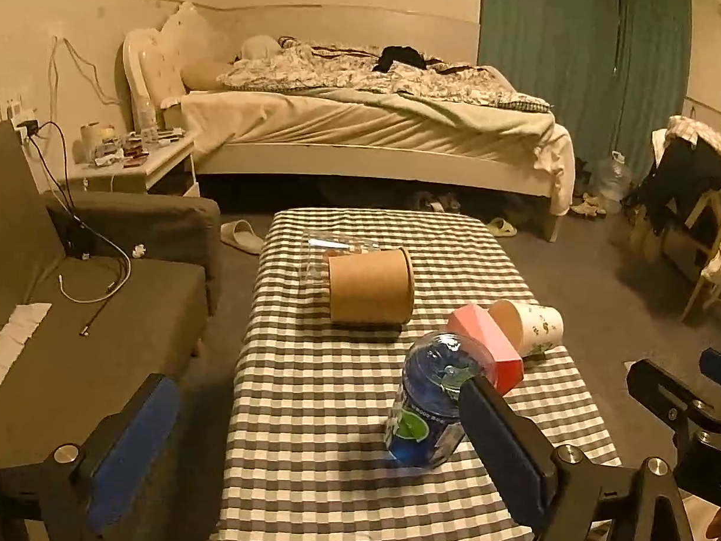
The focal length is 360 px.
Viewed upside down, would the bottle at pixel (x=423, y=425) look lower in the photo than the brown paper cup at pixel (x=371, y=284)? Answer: No.
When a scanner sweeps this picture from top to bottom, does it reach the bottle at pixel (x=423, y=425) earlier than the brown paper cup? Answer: No.
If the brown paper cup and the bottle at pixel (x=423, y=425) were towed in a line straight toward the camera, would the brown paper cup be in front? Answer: No.
